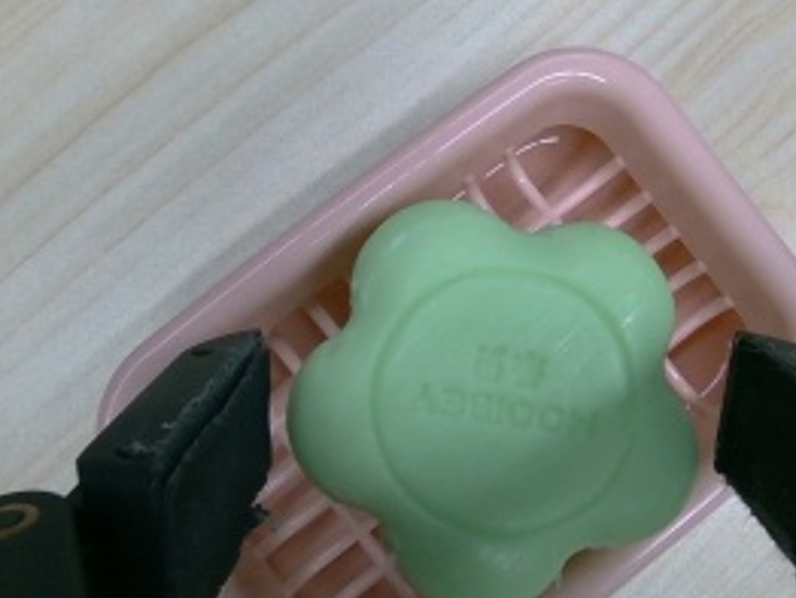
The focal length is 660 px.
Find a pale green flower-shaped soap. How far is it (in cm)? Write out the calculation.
Pixel: (487, 417)
Opposite edges: (365, 247), (639, 535)
Apparent span = sqrt((639 - 365)^2 + (535 - 247)^2) = 398 px
Actual span ≈ 6.1 cm
Distance = focal length * actual span / apparent span = 660 * 6.1 / 398 = 10.1 cm
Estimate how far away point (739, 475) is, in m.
0.092
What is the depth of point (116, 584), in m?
0.067
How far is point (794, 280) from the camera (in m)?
0.125
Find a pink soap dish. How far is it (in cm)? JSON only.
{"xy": [569, 147], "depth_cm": 13.8}
